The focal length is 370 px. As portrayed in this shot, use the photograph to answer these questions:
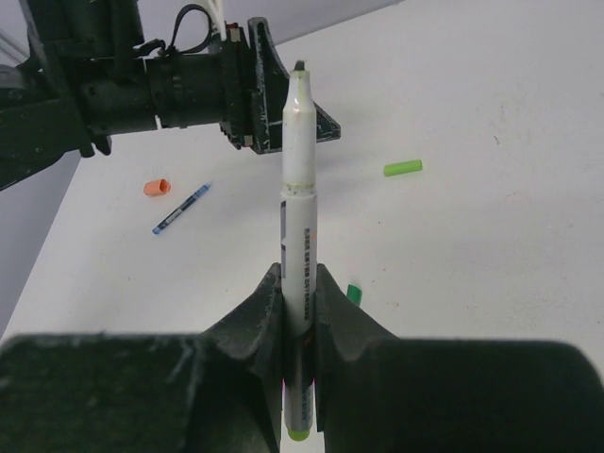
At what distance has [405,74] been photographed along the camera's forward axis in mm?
486

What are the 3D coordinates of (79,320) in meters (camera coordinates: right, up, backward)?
(-0.350, -0.143, -0.569)

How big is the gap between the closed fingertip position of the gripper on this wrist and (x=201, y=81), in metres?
0.21

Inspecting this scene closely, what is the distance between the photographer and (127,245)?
0.59m

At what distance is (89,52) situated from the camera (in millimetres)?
250

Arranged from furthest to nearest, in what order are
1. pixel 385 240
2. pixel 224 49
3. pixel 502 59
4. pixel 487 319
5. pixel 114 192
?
pixel 114 192 → pixel 502 59 → pixel 385 240 → pixel 487 319 → pixel 224 49

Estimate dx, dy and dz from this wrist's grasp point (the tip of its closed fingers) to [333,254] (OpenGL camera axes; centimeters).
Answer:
(3.6, -1.1, -26.8)

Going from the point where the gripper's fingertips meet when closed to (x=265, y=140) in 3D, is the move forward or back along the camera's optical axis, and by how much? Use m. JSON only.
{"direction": "forward", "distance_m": 0.151}

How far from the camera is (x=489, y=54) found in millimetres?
439

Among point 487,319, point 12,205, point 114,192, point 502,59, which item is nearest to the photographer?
point 487,319

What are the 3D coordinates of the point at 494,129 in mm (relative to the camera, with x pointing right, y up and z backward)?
(206, 108, -395)

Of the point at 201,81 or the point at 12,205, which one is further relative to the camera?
the point at 12,205

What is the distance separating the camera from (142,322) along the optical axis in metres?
0.51

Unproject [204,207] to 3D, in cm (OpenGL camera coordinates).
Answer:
(-14.9, 3.3, -55.1)

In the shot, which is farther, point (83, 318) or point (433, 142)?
point (83, 318)

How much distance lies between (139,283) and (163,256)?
54 mm

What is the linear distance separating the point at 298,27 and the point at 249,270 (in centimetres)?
43.8

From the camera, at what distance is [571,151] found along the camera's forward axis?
1.145 ft

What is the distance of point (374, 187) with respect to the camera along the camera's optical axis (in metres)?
0.43

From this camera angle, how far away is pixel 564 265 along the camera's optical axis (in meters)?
0.31

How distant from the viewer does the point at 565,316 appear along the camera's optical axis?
29.6 cm

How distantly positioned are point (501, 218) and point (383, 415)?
0.36 meters

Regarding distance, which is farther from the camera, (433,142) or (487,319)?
(433,142)

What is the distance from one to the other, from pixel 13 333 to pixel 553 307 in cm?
79.5

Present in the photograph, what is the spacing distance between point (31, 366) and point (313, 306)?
3.29 inches

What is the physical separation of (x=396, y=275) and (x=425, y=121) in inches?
7.66

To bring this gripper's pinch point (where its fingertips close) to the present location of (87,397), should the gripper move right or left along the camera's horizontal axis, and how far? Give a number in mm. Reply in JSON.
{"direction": "left", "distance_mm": 17}
